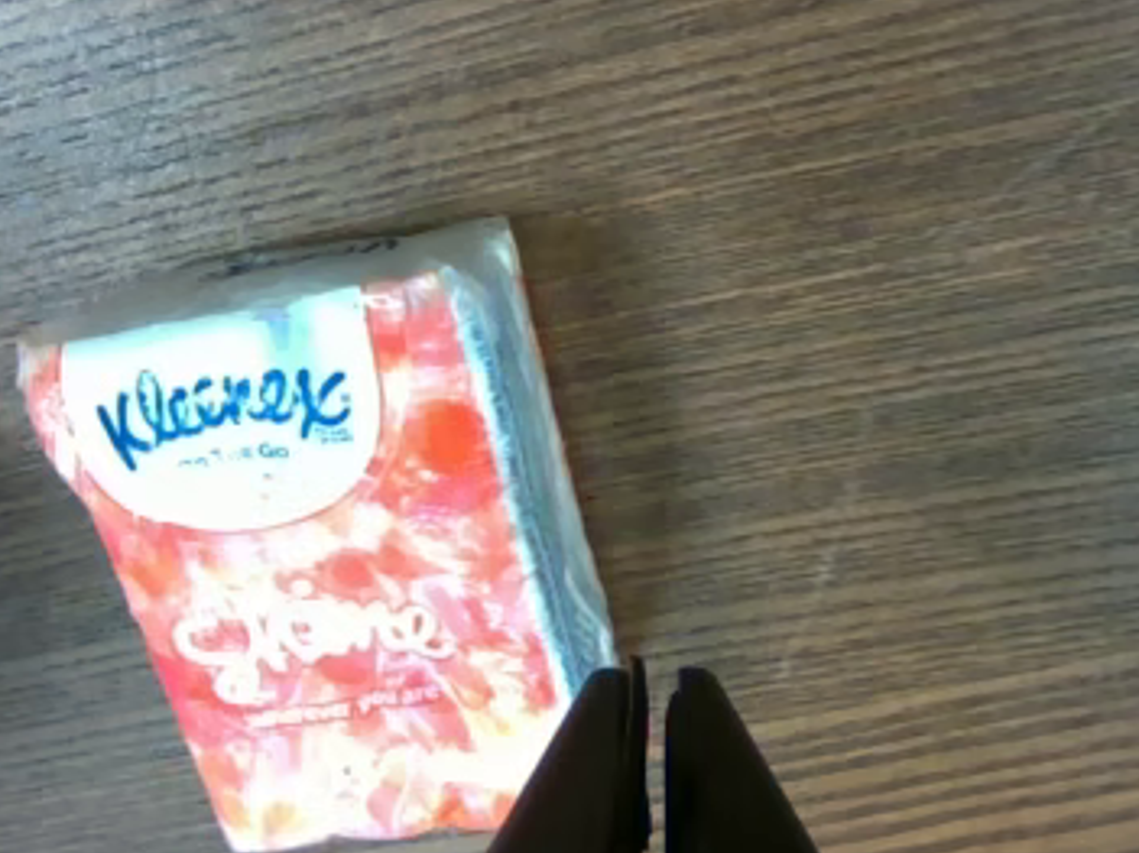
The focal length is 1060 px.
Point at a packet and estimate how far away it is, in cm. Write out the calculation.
Pixel: (293, 420)
Edge pixels: (132, 603), (573, 494)
Apparent size = √((573 − 132)² + (603 − 494)²) = 454 px
True size ≈ 5.4 cm
Distance from the camera = focal length × true size ÷ apparent size = 1060 × 5.4 ÷ 454 = 12.6 cm
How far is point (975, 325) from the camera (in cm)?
13.3
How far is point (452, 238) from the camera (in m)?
0.13
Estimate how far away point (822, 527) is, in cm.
14.4
